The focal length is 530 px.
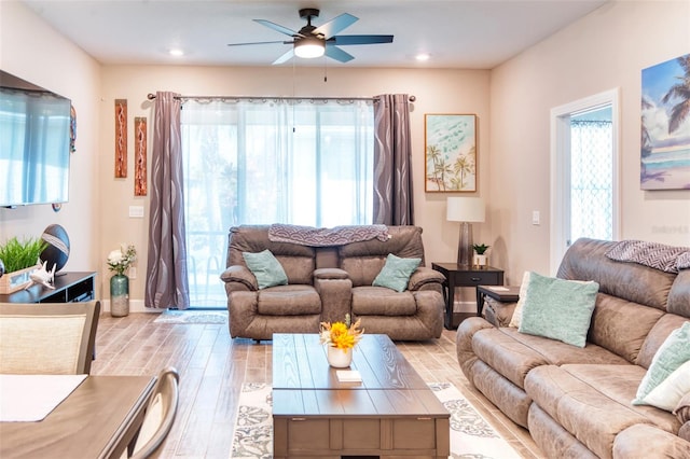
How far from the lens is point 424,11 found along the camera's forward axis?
14.0 feet

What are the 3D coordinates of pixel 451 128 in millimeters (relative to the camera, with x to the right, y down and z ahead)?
(1235, -1173, 6152)

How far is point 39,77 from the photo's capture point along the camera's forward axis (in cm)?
442

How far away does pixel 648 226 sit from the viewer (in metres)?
3.56

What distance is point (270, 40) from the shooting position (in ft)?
16.7

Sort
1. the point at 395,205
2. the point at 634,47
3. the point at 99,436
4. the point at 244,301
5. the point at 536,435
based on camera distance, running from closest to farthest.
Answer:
the point at 99,436 < the point at 536,435 < the point at 634,47 < the point at 244,301 < the point at 395,205

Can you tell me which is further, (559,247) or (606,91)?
(559,247)

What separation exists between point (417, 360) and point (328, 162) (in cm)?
263

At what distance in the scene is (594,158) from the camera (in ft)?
15.9

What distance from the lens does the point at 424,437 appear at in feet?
7.24

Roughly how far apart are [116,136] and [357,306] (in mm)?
3408

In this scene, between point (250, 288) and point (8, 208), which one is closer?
point (8, 208)

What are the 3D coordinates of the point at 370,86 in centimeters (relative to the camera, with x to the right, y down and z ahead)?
(29, -164, 609)

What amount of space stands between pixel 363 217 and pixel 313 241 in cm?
88

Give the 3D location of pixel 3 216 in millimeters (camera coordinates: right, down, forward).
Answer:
(-2549, -101, 3951)

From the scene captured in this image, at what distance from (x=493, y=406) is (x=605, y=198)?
2.45 metres

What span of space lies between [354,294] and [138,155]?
9.90ft

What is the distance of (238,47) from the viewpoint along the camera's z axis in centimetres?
527

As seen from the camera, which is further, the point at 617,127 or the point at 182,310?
the point at 182,310

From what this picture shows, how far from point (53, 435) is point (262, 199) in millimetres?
4884

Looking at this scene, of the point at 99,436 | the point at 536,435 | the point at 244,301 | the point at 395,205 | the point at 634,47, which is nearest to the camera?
the point at 99,436

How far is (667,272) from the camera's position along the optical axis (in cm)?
286

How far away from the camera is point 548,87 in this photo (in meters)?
4.88
